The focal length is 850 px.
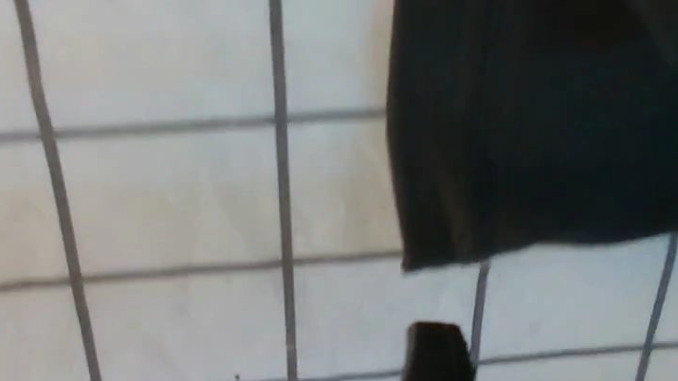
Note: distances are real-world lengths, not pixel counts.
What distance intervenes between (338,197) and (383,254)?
0.02 m

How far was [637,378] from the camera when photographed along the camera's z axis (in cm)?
23.7

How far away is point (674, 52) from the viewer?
17.8 cm

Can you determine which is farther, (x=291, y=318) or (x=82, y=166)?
(x=291, y=318)

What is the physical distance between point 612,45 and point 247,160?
0.266ft

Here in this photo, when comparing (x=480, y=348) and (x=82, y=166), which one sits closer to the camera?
(x=82, y=166)

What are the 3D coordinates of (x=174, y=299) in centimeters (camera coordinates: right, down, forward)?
(-3.8, 2.5, 20.1)

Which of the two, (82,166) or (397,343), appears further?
(397,343)

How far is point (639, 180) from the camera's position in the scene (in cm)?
20.0

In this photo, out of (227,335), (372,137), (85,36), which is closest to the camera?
(85,36)

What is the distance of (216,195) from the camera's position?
188 millimetres

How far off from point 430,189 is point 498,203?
0.056 feet

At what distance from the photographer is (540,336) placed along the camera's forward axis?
0.22 m

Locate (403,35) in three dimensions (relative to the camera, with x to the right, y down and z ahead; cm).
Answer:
(1.3, -3.2, 17.4)

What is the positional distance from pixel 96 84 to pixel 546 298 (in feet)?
0.40

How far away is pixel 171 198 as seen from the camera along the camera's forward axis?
0.19m

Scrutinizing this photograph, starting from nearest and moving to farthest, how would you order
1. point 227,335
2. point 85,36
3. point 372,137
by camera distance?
point 85,36 → point 372,137 → point 227,335

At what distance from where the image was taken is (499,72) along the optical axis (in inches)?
7.11

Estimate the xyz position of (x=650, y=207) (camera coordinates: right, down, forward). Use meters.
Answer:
(0.074, 0.004, 0.205)

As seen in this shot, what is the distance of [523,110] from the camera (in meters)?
0.19

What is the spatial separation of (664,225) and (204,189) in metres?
0.11

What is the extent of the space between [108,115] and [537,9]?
0.295 feet

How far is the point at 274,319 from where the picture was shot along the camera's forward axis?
20.8 centimetres
